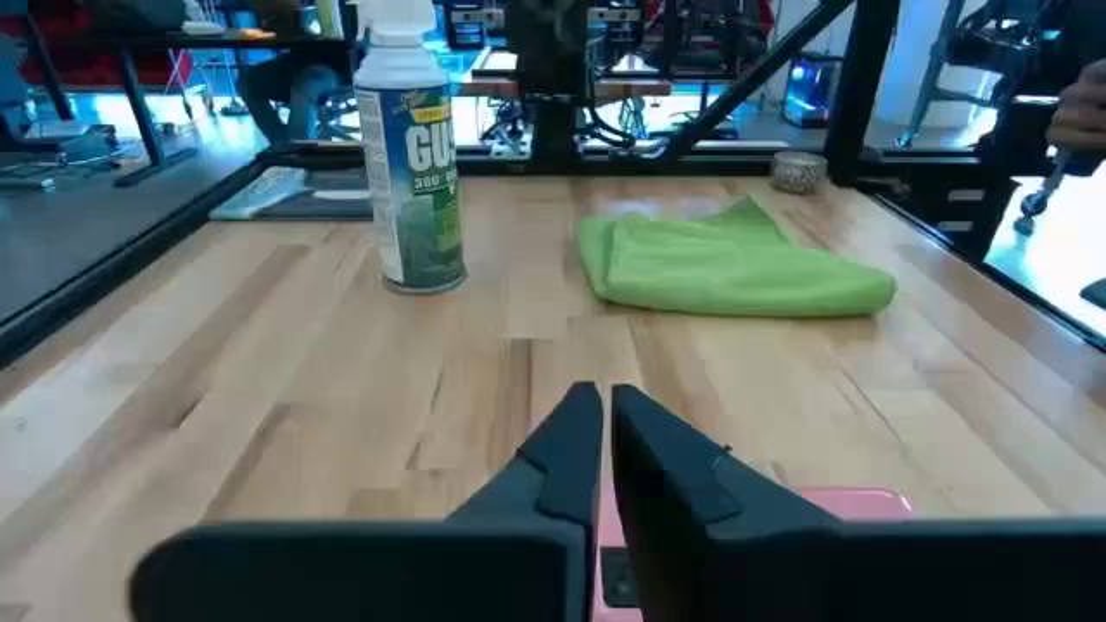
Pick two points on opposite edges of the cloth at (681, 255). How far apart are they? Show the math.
Real span ≈ 22.1 cm
Endpoints: (582, 252), (851, 261)
Span in pixels = sqrt((851 - 582)^2 + (261 - 252)^2) = 269 px
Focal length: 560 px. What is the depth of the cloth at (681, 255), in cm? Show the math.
Depth = focal length * real span / span in pixels = 560 * 22.1 / 269 = 46.0 cm
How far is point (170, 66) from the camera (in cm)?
399.3
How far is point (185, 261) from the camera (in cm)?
50.1
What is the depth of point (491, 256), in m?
0.511
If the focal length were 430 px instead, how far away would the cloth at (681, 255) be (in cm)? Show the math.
Depth = focal length * real span / span in pixels = 430 * 22.1 / 269 = 35.3 cm
